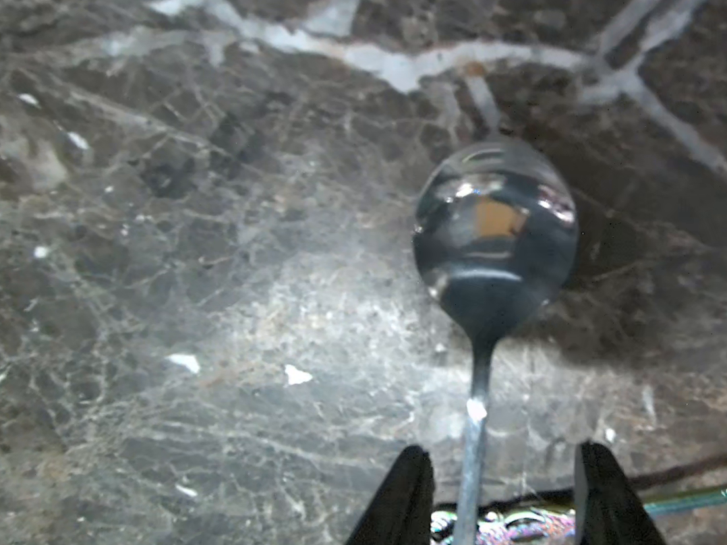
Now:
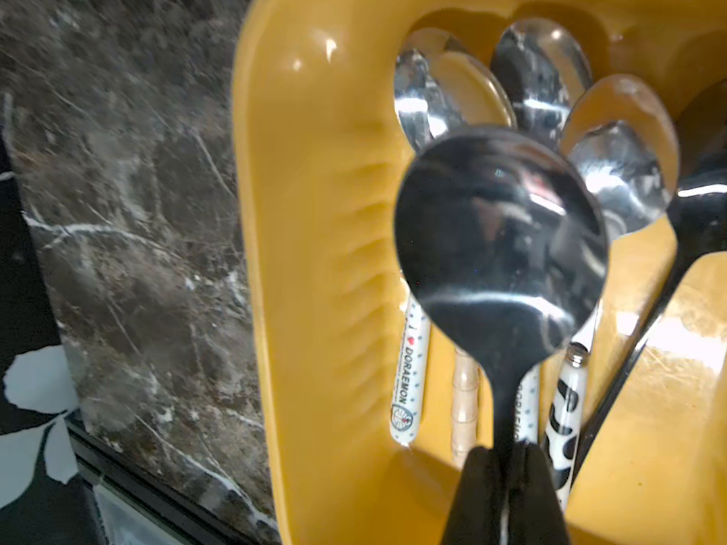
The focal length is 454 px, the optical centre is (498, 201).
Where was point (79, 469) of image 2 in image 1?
out of view
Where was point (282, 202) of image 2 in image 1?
out of view
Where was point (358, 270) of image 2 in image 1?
out of view
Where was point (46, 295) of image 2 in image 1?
out of view
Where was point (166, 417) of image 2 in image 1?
out of view
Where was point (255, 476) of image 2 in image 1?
out of view
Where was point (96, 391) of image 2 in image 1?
out of view
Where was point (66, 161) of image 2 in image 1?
out of view
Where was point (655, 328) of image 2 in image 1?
out of view
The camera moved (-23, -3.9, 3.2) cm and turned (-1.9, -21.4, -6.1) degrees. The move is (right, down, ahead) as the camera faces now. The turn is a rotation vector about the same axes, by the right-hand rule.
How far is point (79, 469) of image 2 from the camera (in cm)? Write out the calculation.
Same point in image 1: out of view, so can't triangulate
Estimated depth ≈ 42.4 cm
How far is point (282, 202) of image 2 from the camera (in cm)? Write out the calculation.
Same point in image 1: out of view, so can't triangulate
Estimated depth ≈ 13.7 cm
